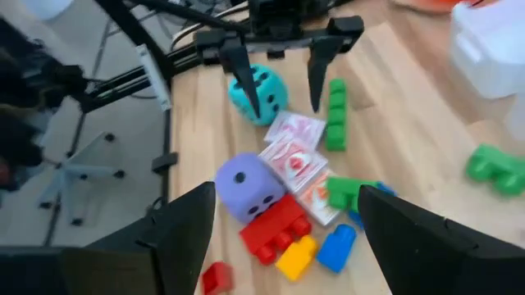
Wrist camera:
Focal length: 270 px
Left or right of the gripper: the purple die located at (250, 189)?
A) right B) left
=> B
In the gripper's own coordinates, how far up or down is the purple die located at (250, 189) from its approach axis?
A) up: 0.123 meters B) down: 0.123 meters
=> B
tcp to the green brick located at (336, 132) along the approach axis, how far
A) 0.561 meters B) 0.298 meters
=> B
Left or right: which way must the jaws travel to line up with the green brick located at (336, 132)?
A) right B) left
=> A
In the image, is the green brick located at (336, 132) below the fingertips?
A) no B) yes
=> A
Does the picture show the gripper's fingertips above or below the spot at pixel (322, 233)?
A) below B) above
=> B
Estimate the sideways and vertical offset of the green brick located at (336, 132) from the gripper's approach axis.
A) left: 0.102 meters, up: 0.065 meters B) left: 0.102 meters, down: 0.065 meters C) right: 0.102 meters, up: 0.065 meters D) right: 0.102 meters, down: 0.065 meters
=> D
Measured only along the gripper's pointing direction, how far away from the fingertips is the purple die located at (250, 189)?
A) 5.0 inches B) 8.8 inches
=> B
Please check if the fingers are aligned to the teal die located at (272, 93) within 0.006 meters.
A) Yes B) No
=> B
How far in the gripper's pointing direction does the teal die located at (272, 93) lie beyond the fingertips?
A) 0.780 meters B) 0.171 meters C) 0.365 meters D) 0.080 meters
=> C
